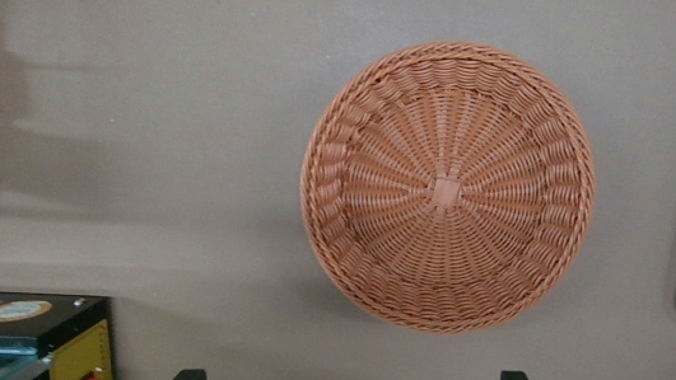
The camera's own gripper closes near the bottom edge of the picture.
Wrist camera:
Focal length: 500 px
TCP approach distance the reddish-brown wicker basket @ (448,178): 38.3cm
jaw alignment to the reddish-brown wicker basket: 7.3cm to the right, then 3.5cm up
